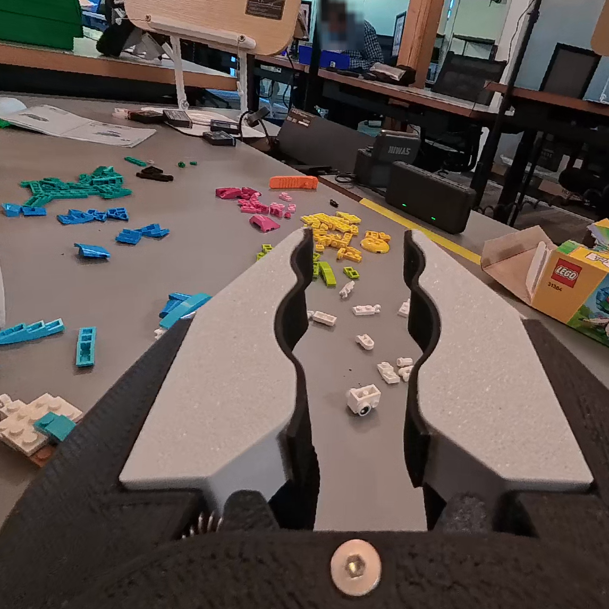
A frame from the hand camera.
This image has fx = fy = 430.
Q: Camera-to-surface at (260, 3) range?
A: about 71.9cm
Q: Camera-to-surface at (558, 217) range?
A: about 259.3cm
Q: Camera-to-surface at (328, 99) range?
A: about 255.6cm
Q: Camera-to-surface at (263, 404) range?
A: about 7.8cm
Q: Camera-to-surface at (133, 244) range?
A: about 38.4cm
